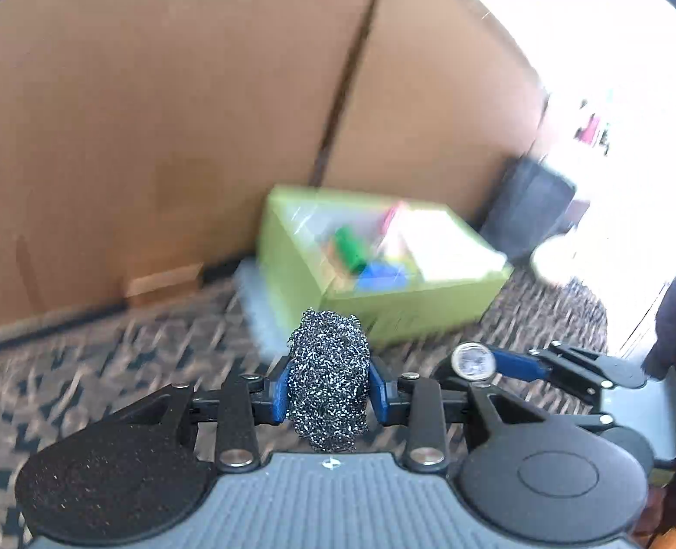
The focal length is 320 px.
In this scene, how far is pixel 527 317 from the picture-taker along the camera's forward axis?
484 mm

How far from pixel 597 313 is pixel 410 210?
60.8 cm

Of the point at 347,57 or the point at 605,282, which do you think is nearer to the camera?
the point at 347,57

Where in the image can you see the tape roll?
(473, 361)

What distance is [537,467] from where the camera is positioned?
0.05m

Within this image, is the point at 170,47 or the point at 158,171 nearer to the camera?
the point at 170,47

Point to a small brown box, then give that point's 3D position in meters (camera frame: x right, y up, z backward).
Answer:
[163, 281], at (-0.175, -0.006, -0.291)

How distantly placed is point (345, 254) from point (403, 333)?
4.43 inches

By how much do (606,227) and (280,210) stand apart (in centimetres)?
141.4

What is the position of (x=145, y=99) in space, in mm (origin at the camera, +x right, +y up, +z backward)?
(-153, 144, -198)

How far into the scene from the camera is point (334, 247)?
1.304 ft

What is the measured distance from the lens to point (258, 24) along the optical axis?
21.7cm

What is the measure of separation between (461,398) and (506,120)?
2.264 ft

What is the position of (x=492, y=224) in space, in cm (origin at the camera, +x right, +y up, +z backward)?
(36.6, 12.2, -70.1)

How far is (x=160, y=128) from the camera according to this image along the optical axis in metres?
0.22

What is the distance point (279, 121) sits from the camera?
0.980ft

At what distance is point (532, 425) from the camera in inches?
2.47

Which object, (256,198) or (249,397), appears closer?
(249,397)

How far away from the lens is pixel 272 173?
332mm

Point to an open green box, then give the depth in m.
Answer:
[413,308], 0.314 m
